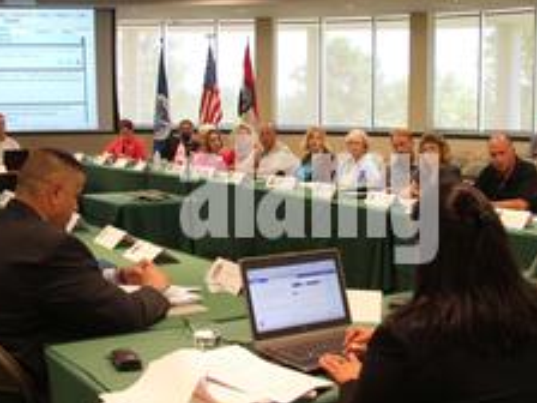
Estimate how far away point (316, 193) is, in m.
6.797
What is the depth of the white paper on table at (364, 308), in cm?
288.9
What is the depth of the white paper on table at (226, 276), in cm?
325.7
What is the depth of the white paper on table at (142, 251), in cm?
393.4
